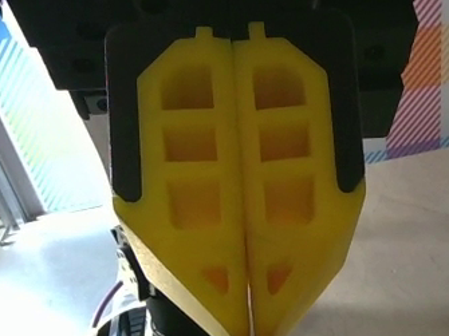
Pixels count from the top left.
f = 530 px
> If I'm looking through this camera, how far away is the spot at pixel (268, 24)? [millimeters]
The camera is 112 millimeters from the spot at pixel (268, 24).
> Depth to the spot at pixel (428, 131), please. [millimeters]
About 792 millimeters from the camera.
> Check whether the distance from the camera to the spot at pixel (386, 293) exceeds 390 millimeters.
yes
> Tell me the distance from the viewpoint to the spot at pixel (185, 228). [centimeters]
Depth: 10.7 centimeters.
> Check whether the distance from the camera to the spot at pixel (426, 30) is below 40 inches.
yes
